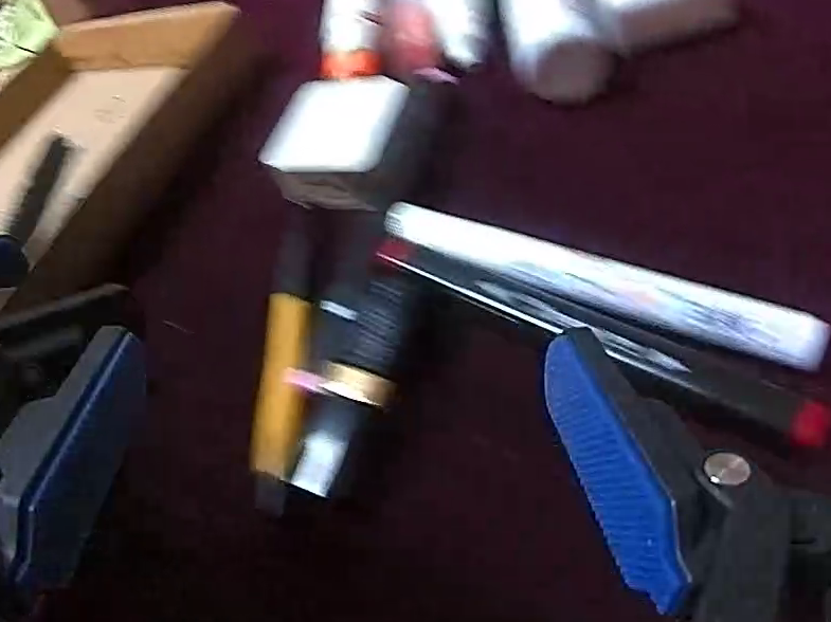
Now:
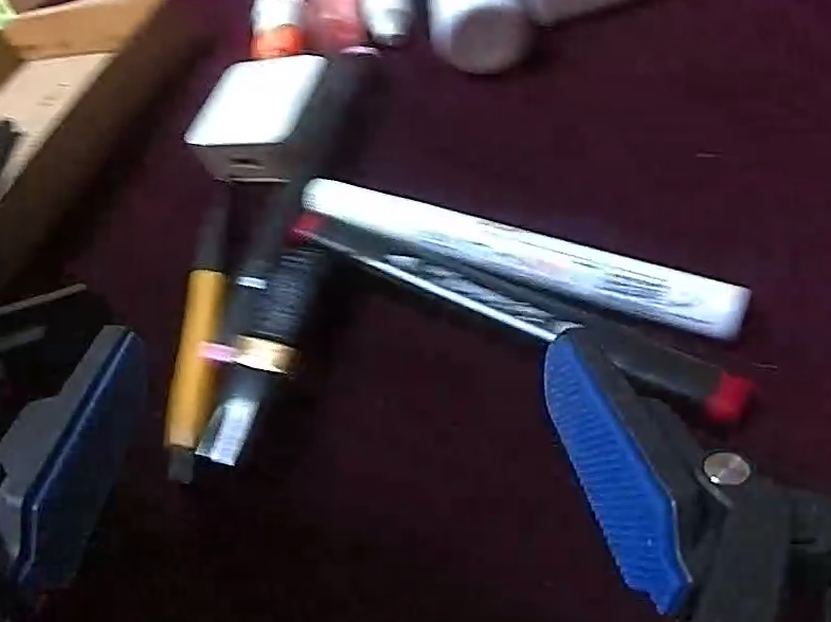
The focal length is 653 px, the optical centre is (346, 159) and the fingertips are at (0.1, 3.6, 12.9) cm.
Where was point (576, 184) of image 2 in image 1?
[659, 215]
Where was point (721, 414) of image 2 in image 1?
[804, 441]
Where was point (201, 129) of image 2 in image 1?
[278, 151]
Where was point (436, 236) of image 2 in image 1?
[526, 266]
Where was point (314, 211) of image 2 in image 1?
[401, 237]
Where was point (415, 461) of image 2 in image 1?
[511, 492]
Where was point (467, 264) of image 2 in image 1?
[557, 294]
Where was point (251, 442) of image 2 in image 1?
[344, 473]
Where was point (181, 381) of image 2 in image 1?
[266, 407]
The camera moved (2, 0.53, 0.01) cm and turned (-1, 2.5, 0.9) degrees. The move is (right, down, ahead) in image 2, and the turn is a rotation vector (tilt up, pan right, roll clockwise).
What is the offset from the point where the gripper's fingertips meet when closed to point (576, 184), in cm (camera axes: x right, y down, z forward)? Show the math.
Same point in image 1: (659, 215)
Lens distortion: too large to triangulate
Depth by eye ≈ 20.2 cm
Right of the camera ≈ 7.5 cm
Down from the camera ≈ 0.8 cm
From the fingertips = (right, down, depth) - fingertips = (7.5, 0.8, 20.2) - (0.1, 3.6, 12.9) = (7.4, -2.8, 7.3) cm
Would closing now pinch that exact spot? no
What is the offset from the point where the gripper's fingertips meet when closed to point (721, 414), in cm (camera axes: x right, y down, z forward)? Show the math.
Same point in image 1: (804, 441)
Lens distortion: too large to triangulate
Depth by eye ≈ 12.4 cm
Right of the camera ≈ 8.7 cm
Down from the camera ≈ 5.9 cm
From the fingertips = (right, down, depth) - fingertips = (8.7, 5.9, 12.4) - (0.1, 3.6, 12.9) = (8.6, 2.3, -0.5) cm
Would closing now pinch that exact spot? no
